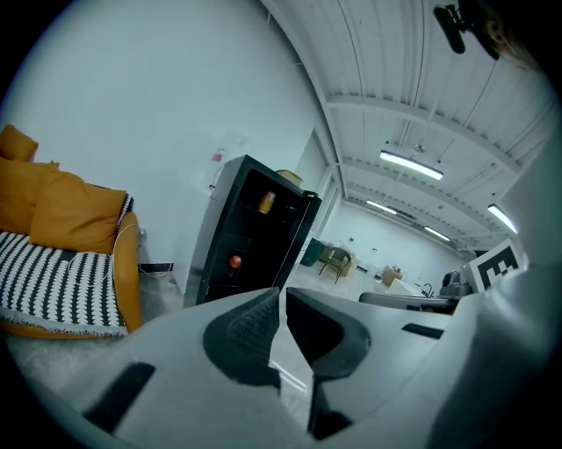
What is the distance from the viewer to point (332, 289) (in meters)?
2.224

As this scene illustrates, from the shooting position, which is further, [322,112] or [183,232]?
[322,112]

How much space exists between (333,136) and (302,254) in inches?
96.33

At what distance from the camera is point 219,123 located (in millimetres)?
834

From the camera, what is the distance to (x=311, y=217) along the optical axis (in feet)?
2.024

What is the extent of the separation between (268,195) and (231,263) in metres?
0.489

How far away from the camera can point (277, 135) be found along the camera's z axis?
134.6 centimetres

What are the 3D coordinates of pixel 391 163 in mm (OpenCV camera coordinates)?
(2520, -1386, 2363)

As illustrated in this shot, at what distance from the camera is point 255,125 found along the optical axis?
1.079 metres

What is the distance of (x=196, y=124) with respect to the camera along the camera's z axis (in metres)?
0.709

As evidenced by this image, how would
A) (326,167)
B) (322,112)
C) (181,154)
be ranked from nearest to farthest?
(181,154) → (322,112) → (326,167)

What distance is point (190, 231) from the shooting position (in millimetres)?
999

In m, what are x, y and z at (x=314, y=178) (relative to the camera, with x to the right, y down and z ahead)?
(0.829, -1.124, 3.120)

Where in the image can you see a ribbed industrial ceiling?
(413, 79)

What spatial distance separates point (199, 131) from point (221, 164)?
1.033ft

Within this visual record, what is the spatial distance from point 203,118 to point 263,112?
0.630m

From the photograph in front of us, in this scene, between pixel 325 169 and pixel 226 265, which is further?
pixel 325 169

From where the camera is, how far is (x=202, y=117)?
2.359 feet
